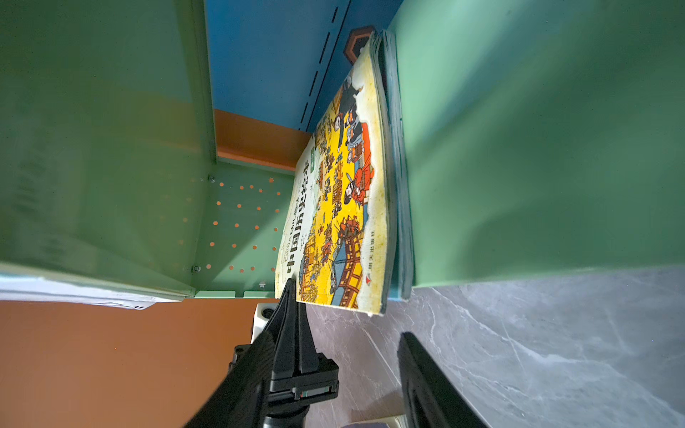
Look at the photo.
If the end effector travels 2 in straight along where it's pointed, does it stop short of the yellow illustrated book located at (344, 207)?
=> yes
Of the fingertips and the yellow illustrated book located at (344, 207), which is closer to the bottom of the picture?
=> the fingertips
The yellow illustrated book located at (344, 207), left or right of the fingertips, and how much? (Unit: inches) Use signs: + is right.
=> +0.4
